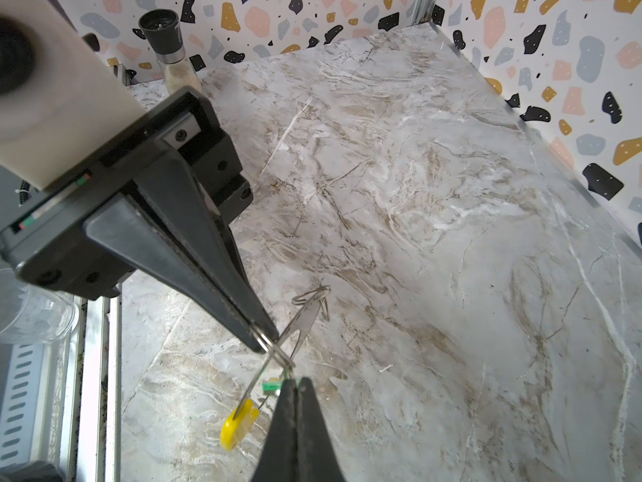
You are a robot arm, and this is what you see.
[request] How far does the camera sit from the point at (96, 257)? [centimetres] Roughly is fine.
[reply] 11 cm
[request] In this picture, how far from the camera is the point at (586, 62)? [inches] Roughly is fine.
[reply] 18 in
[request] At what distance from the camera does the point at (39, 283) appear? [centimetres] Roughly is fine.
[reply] 9 cm
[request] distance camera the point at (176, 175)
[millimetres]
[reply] 104 mm
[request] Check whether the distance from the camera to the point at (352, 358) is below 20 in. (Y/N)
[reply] Y
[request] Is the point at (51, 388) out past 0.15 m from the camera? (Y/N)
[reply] Y
